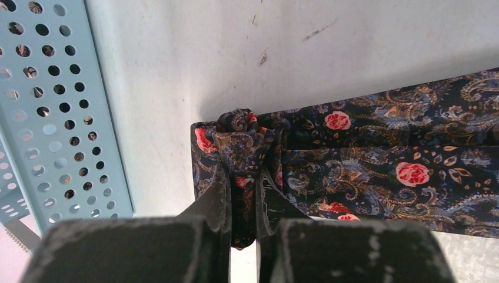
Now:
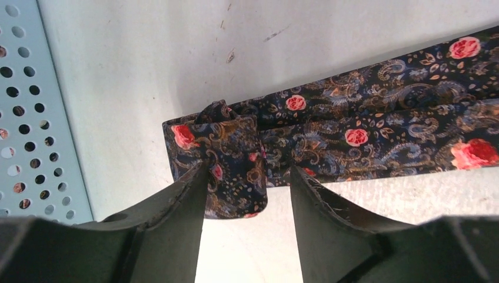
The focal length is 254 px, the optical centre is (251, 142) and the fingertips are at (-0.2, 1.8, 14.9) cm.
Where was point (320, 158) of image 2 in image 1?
[360, 194]
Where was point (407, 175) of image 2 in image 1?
[493, 237]
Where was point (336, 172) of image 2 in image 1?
[379, 214]
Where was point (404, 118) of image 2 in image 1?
[491, 158]
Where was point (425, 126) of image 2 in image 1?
out of view
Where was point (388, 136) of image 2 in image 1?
[461, 180]
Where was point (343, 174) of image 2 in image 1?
[390, 217]
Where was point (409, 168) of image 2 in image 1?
[495, 229]
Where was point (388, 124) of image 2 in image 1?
[464, 163]
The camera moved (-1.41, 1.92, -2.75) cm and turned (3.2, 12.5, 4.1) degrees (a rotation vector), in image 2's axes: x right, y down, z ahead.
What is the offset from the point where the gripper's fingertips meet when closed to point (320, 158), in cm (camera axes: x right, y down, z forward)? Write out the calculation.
In image 1: (360, 194)
Lens distortion: small
Without the rotation = (360, 194) rotated by (-3.2, -12.5, -4.1) degrees = (304, 199)
Parallax in y = 199 - 158 = 41 px
Pixels from centre = 199 - 142 = 57 px
Depth = (focal length * move down - pixels from centre * move ahead) / parallax = (254 * 1.92 - 57 * (-2.75)) / 41 = (487.68 - (-156.75)) / 41 = 644.43 / 41 = 15.7 cm
Right of the camera = (x - centre x) * depth / focal length = (320 - 251) * 15.7 / 254 = 4.3 cm
Down from the camera = (y - centre y) * depth / focal length = (158 - 142) * 15.7 / 254 = 1.0 cm
From the fingertips = (right, down, depth) - fingertips = (4.3, 1.0, 15.7) - (-0.2, 1.8, 14.9) = (4.5, -0.8, 0.8) cm
Is that point where the fingertips would close? maybe
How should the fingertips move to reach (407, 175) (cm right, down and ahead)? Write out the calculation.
In image 1: (493, 237)
Lens distortion: small
Without the rotation = (493, 237) rotated by (-3.2, -12.5, -4.1) degrees = (413, 224)
Parallax in y = 224 - 175 = 49 px
Pixels from centre = 224 - 142 = 82 px
Depth = (focal length * move down - pixels from centre * move ahead) / parallax = (254 * 1.92 - 82 * (-2.75)) / 49 = (487.68 - (-225.5)) / 49 = 713.18 / 49 = 14.6 cm
Right of the camera ~ 9.1 cm
Down from the camera ~ 2.0 cm
From the fingertips = (right, down, depth) - fingertips = (9.1, 2.0, 14.6) - (-0.2, 1.8, 14.9) = (9.3, 0.2, -0.3) cm
Is that point where the fingertips would close? no
